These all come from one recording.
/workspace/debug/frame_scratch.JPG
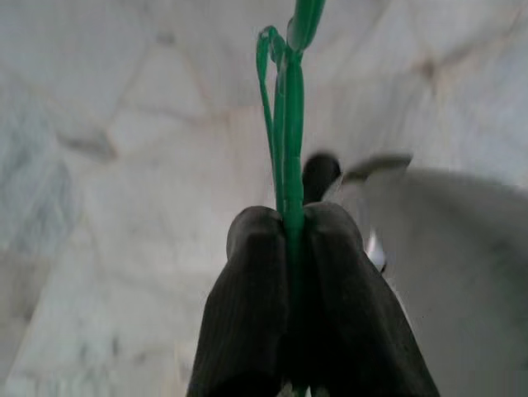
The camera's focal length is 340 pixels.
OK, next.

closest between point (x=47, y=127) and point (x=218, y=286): point (x=218, y=286)
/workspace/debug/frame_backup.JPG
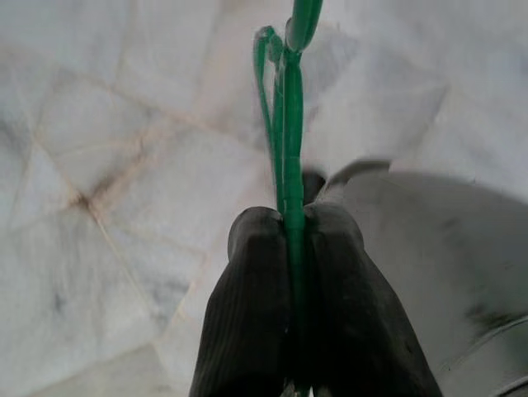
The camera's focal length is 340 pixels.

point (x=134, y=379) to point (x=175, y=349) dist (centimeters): 11.7
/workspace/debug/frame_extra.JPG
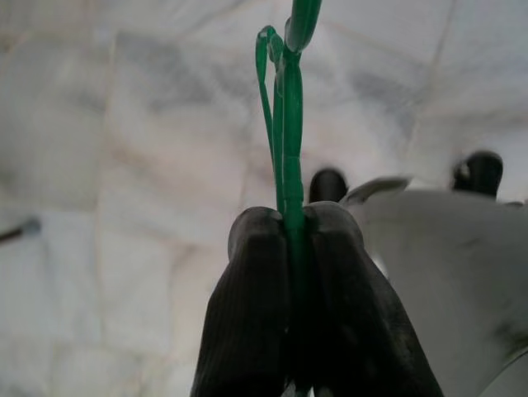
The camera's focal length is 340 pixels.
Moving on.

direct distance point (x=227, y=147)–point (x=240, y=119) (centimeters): 5.4
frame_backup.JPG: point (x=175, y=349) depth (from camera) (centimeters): 67.0
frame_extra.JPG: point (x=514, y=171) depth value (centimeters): 57.4
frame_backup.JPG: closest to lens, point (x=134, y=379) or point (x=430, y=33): point (x=430, y=33)
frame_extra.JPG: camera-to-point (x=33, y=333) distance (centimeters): 73.4
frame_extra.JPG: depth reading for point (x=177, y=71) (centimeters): 56.9
